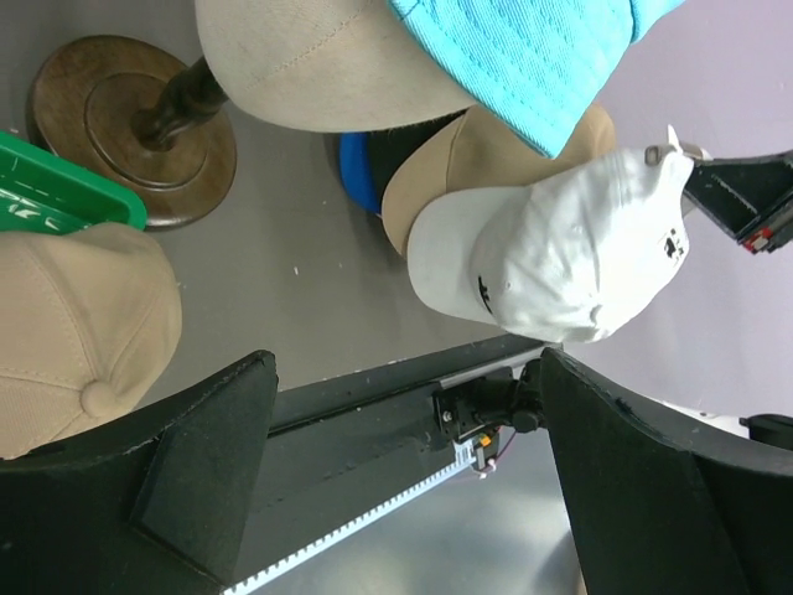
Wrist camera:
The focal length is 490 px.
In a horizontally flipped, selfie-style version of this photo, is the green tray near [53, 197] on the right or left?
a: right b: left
a: right
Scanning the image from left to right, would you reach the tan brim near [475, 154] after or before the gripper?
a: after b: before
a: after
